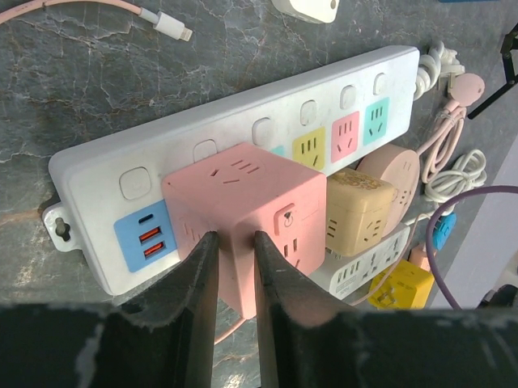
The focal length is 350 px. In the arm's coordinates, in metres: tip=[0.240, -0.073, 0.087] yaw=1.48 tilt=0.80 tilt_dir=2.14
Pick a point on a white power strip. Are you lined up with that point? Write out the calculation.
White power strip: pixel (290, 115)
Where the gripper would land if lowered straight down: (234, 238)
Gap right in the picture ≈ 0.086 m
Gap up in the picture ≈ 0.032 m
Picture right, in the arm's axes = (cos(yaw), sin(yaw)) = (cos(1.48), sin(1.48)) = (0.091, 0.996)
Picture up, in the arm's axes = (-sin(yaw), cos(yaw)) = (-0.996, 0.091)
Move = gap right × picture right + gap up × picture up = 0.086 × (0.091, 0.996) + 0.032 × (-0.996, 0.091) = (-0.024, 0.089) m
Target = tip + move = (0.240, -0.073) + (-0.024, 0.089) = (0.216, 0.016) m
Length of the move = √((-0.024)² + 0.089²) = 0.092 m
Lined up (within 0.02 m)? 0.092 ≥ 0.02, so no
